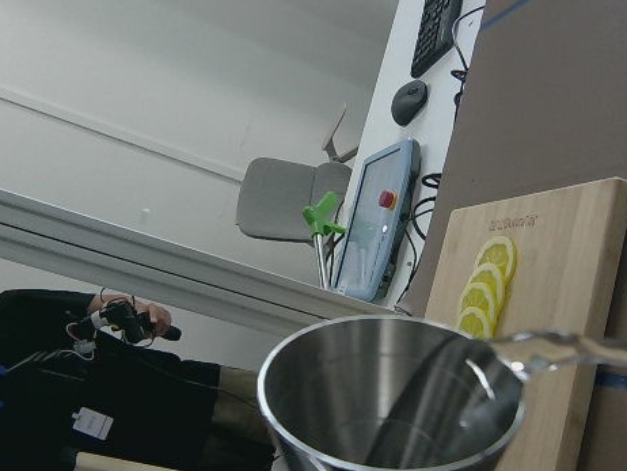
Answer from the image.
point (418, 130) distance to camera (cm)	114.7
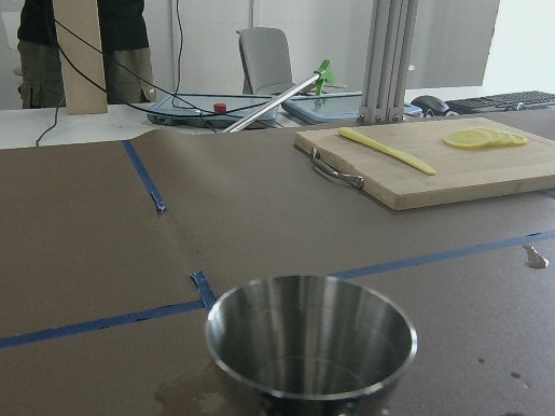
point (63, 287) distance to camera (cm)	34.8
